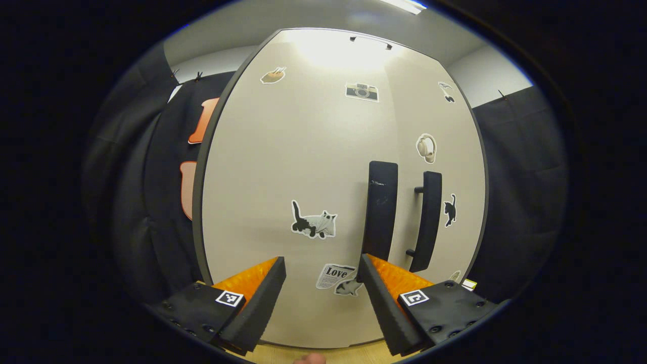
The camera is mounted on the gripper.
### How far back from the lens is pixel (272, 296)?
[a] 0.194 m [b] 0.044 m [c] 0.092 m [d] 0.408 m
[c]

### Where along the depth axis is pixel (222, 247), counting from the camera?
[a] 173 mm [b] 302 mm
[a]

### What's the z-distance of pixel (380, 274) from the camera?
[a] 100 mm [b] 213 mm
[a]

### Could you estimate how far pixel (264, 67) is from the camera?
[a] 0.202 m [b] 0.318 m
[a]

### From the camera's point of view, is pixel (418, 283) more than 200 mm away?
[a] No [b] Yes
[a]

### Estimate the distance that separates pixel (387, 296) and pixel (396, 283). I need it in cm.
1.9 cm.

